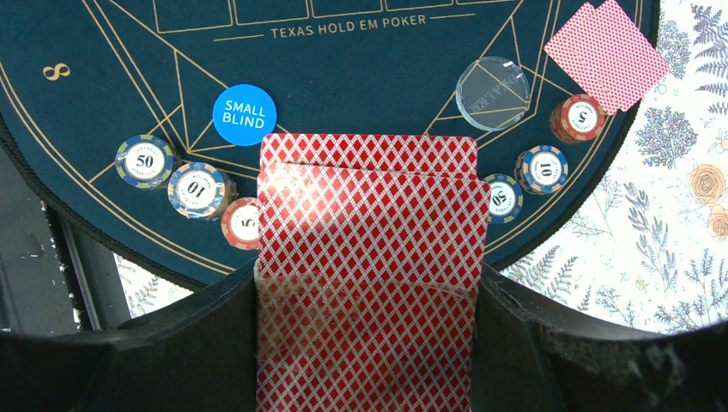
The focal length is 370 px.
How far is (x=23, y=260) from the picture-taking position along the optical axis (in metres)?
0.284

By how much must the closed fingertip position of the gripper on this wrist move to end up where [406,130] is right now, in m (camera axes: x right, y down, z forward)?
(0.034, -0.086, 0.165)

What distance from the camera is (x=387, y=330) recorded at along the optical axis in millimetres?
107

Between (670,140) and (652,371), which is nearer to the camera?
(652,371)

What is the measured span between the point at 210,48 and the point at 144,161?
10.7cm

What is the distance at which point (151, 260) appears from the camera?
29.0 cm

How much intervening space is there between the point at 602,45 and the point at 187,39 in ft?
1.185

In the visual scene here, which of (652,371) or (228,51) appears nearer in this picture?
(652,371)

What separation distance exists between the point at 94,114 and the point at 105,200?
0.067 m

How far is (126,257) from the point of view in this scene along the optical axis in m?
0.288

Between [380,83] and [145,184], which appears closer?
[145,184]

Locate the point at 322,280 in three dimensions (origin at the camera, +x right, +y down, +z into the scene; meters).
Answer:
(-0.013, 0.020, 0.105)

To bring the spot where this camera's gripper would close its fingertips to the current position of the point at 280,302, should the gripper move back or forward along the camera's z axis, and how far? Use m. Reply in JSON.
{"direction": "back", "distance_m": 0.044}

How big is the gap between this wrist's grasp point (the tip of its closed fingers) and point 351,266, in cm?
4.5

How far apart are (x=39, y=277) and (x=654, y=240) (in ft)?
1.711

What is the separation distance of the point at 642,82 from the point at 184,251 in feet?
1.399

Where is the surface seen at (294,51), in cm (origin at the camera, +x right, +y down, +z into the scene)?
(-6.1, -13.2, 30.7)

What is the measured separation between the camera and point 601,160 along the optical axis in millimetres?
332

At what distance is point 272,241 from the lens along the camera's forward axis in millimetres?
103

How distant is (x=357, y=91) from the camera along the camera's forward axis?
0.311 meters

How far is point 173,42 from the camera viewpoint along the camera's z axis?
29.7 centimetres

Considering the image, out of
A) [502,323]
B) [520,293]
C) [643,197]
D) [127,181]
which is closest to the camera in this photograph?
[502,323]

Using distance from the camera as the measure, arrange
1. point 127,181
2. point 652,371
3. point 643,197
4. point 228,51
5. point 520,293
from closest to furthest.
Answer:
point 652,371, point 520,293, point 127,181, point 228,51, point 643,197

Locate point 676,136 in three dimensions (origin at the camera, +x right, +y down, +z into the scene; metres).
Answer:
(0.289, -0.069, 0.344)

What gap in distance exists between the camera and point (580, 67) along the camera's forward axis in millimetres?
331

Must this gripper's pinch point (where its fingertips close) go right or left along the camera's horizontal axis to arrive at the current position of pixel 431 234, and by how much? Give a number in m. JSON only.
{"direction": "right", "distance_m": 0.019}

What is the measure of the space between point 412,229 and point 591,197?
0.298 meters
